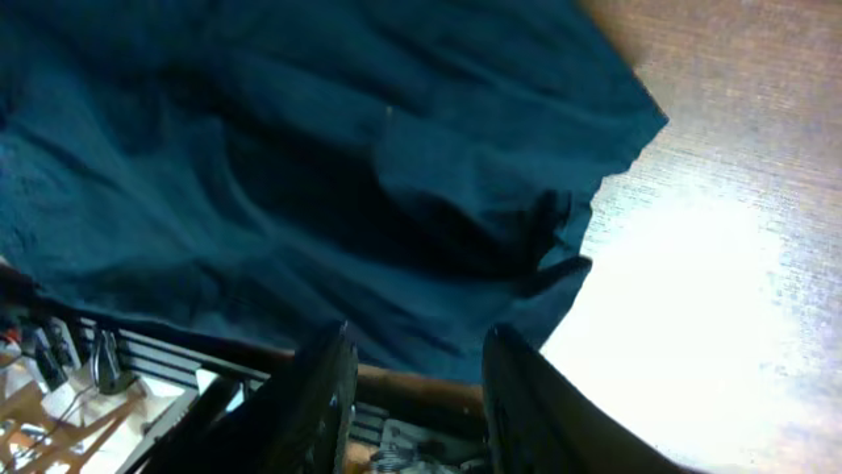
**My fingers vs the dark blue garment at (294, 165): how far apart, left to right, in cm? Spell it out.**
Left seven centimetres

**From the fingertips, how far forward (along the gripper axis) is the dark blue garment at (294, 165), in cm? Spell it out.**
Sixteen centimetres

